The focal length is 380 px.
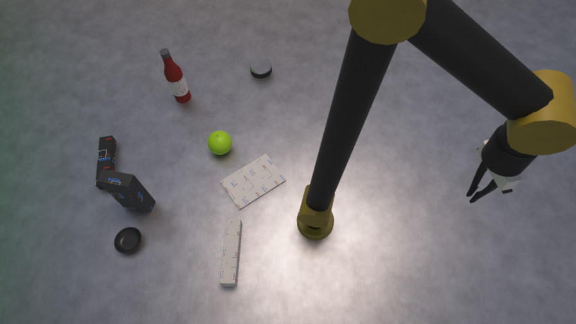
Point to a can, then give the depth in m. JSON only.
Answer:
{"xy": [260, 68], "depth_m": 1.454}

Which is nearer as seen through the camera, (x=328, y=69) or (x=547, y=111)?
(x=547, y=111)

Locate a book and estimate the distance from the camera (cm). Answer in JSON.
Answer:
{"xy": [252, 181], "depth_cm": 124.2}

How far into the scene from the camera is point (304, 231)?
1.125 m

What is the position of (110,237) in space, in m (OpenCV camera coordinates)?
(-0.549, 0.233, 1.174)

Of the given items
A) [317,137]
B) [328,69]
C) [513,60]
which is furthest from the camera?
[328,69]

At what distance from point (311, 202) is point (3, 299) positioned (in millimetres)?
931

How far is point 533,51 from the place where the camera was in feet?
4.905

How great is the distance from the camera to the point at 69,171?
1.296 m

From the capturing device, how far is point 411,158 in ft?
4.185

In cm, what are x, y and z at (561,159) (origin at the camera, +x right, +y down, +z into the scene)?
(90.2, -0.7, 125.4)

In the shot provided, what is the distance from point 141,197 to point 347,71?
0.815m

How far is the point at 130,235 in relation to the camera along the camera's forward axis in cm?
117.0

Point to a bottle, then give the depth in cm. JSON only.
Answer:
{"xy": [175, 78], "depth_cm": 131.2}

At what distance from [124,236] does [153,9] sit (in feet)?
3.469

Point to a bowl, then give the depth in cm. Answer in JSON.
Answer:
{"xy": [127, 240], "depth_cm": 116.3}

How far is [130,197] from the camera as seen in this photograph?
112.0 centimetres

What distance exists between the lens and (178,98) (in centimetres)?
140.5

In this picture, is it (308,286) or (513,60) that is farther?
(308,286)

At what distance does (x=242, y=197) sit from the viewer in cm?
121.5

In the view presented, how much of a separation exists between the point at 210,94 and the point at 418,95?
2.549 feet
